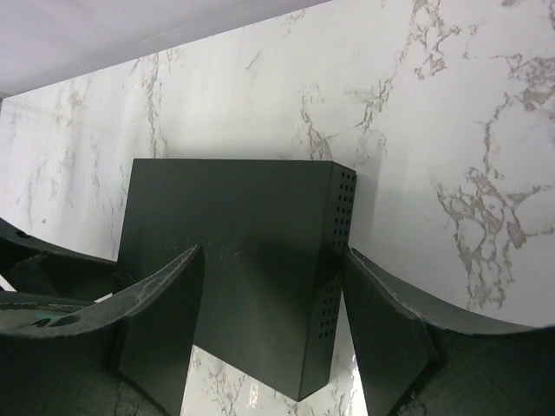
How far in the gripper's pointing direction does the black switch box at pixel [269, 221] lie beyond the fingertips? approximately 15 mm
